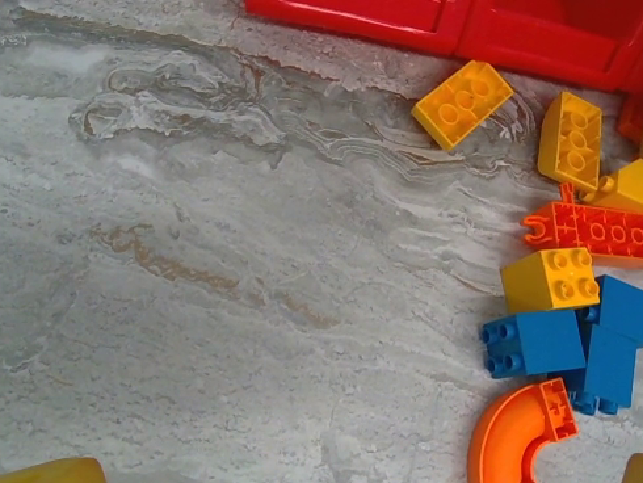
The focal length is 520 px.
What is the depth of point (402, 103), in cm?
31.1
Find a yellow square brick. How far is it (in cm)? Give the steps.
Pixel: (571, 133)
Endpoints: (541, 138), (600, 144)
Size in pixels = √((600 - 541)² + (144 - 138)²) = 59 px
Real size ≈ 3.7 cm
Depth = focal length × real size / size in pixels = 520 × 3.7 / 59 = 32.6 cm
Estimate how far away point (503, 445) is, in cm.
26.8
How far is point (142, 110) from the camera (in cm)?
25.9
